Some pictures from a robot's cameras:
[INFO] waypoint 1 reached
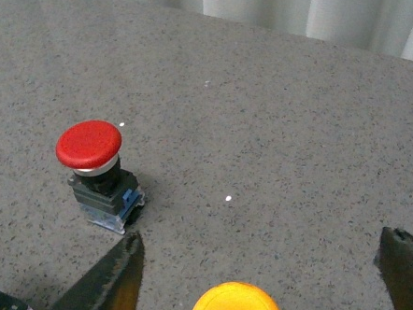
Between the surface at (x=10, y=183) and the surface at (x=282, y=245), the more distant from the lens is the surface at (x=10, y=183).
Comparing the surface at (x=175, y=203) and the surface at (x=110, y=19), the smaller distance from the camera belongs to the surface at (x=175, y=203).
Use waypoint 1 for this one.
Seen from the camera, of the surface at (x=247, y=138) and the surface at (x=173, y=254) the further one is the surface at (x=247, y=138).
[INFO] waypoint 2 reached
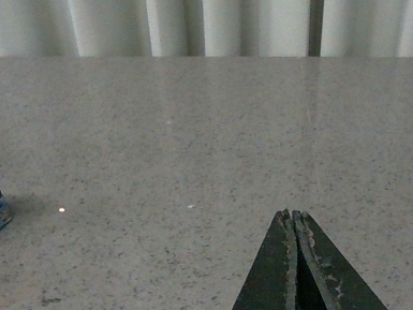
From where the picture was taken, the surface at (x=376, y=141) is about 43.2 centimetres away.
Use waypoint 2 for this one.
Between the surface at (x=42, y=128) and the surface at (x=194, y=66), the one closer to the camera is the surface at (x=42, y=128).
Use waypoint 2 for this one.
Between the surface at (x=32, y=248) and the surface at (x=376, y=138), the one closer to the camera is the surface at (x=32, y=248).
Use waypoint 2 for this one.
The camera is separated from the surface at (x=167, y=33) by 65.8 centimetres.
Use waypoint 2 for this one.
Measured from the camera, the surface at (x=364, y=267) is 30.1 centimetres away.
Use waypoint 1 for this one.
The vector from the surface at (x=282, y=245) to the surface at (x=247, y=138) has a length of 11.0 centimetres.
